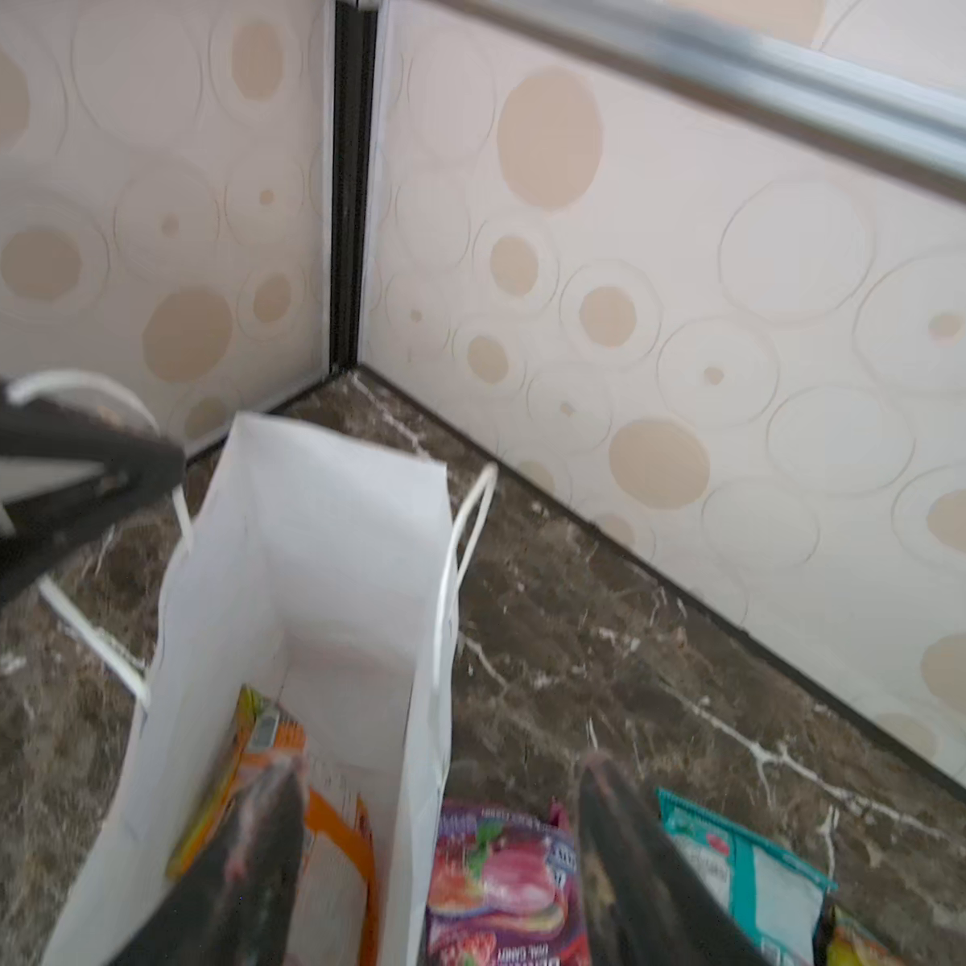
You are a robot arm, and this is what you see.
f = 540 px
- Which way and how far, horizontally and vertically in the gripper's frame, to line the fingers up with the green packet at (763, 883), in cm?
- Right: 23.9 cm / down: 33.5 cm.
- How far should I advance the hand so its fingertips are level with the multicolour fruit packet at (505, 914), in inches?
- Around 5.3 in.
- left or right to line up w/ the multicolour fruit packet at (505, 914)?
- Right.
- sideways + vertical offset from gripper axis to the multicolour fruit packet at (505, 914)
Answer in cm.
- Right: 4.7 cm / down: 31.3 cm.
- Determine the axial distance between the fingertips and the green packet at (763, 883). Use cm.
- Around 16.2 cm.
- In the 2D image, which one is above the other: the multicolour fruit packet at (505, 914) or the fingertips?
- The fingertips.
